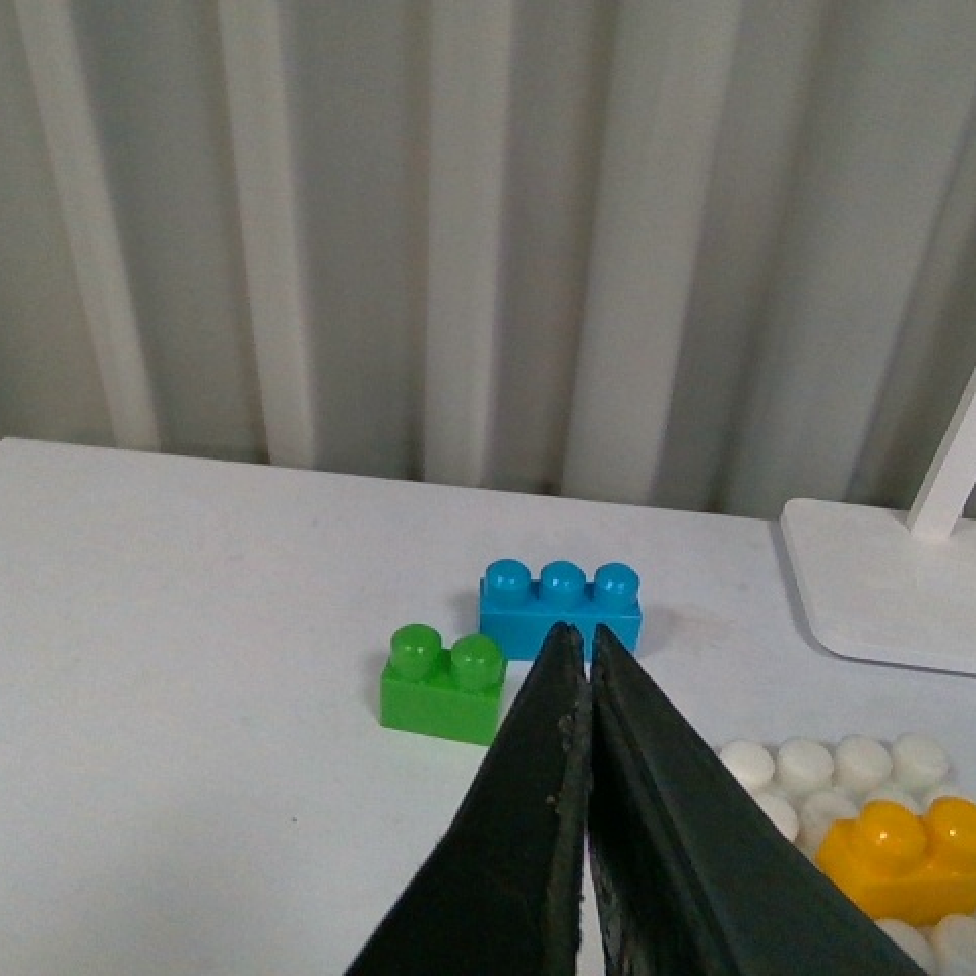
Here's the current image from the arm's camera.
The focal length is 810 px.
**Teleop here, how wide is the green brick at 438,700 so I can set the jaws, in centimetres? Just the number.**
6.3

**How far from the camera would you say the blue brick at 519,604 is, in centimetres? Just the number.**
47.1

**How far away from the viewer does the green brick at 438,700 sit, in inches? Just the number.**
16.7

